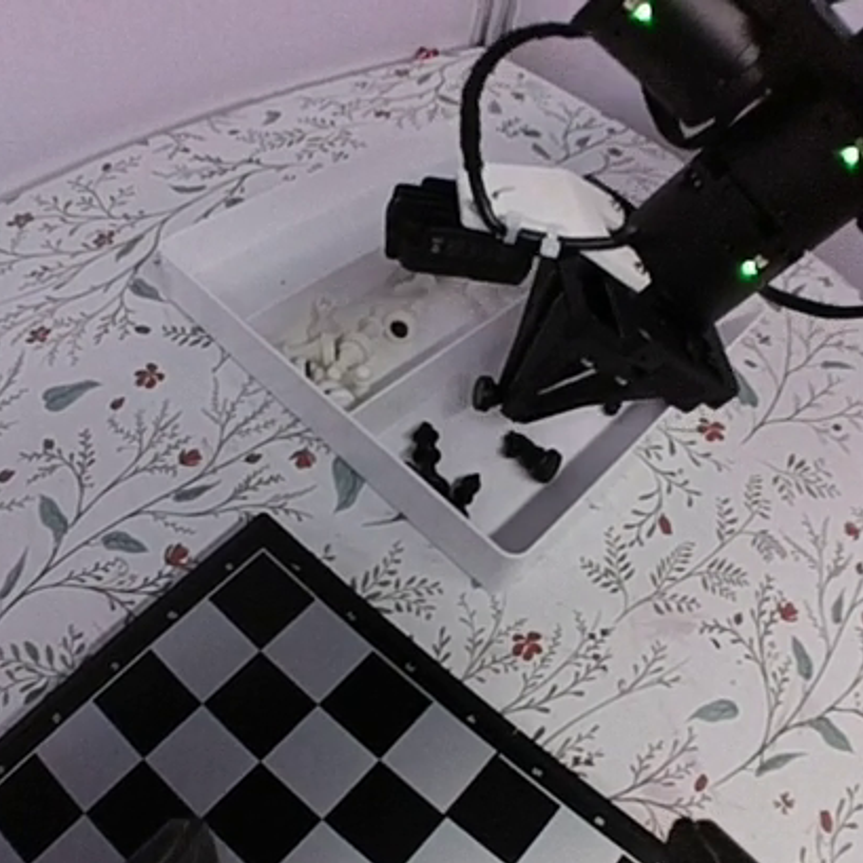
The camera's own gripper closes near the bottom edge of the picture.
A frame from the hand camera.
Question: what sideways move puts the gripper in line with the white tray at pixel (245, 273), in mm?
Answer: 116 mm to the left

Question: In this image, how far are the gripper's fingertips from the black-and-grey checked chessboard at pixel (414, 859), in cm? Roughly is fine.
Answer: around 16 cm

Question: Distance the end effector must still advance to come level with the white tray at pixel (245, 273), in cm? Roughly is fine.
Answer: around 36 cm

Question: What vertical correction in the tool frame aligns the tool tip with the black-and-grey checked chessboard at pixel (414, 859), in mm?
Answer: 133 mm down

